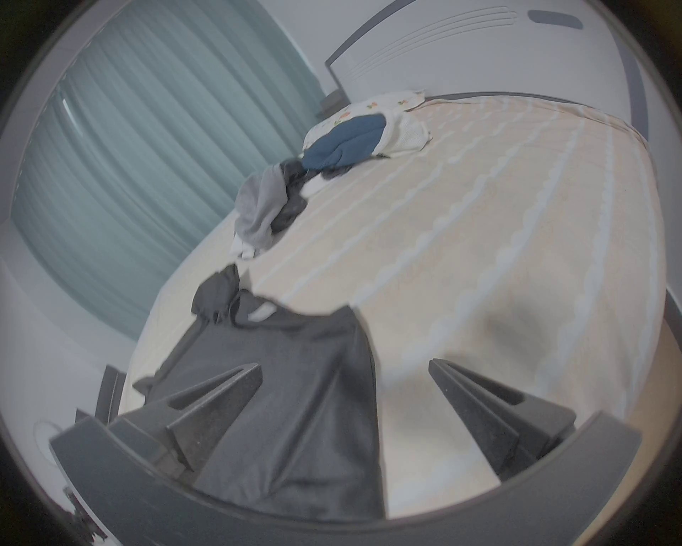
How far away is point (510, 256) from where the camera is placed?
0.12 metres

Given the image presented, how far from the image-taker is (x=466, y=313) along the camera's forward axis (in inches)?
4.74

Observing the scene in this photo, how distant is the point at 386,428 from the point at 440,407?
3.9 cm

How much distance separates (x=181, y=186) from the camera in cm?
103.9

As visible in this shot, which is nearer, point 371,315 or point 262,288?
point 371,315

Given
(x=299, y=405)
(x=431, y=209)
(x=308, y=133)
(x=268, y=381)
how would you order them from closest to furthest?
(x=299, y=405), (x=268, y=381), (x=431, y=209), (x=308, y=133)

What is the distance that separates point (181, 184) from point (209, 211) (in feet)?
1.02

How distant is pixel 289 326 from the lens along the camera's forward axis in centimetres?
19.4

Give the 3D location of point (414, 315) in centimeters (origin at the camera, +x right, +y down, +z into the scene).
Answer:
(6.1, 3.4, 14.3)

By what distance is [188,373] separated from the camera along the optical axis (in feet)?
0.81

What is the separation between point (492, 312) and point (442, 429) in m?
0.09

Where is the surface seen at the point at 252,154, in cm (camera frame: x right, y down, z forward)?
(-66.2, -89.5, 115.2)

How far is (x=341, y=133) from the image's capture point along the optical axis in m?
0.35

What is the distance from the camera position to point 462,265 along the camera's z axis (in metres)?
0.14

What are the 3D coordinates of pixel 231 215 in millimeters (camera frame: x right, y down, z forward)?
(-639, -338, 954)

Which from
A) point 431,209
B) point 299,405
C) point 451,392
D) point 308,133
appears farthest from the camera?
point 308,133

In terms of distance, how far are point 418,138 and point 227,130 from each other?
4.598ft

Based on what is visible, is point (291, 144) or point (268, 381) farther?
point (291, 144)

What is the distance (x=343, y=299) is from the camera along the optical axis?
190 mm

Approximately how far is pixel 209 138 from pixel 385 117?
1.40 meters

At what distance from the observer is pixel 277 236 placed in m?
0.37

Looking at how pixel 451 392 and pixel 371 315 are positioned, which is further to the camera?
pixel 371 315

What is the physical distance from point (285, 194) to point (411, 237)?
30.3 cm
